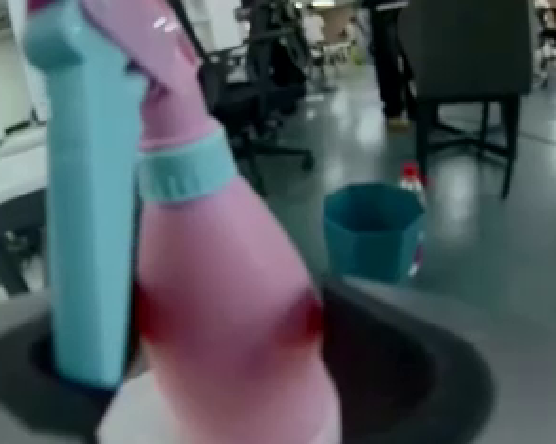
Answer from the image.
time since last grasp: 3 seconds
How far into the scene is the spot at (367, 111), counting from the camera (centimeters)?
Roughly 240.6 centimetres from the viewpoint.
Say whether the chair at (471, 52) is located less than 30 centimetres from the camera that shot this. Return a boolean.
False
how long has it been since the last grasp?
3 seconds
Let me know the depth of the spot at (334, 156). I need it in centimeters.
The camera is 166.3 centimetres from the spot at (334, 156).
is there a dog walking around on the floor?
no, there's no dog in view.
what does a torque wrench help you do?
it helps you tighten a bolt to a set torque.
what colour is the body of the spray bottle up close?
the spray bottle's body is pink.
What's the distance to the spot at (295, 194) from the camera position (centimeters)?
Around 135.5 centimetres.
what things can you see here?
a spray bottle, a bin, chairs, a bottle with a red cap, someone's legs
